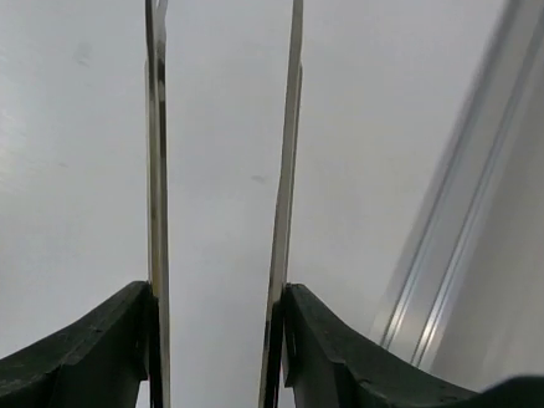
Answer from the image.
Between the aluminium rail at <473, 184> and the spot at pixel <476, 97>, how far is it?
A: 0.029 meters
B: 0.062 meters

B

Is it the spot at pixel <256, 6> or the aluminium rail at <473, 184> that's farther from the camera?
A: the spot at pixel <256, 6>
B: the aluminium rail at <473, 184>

B

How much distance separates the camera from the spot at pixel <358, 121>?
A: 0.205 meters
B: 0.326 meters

B

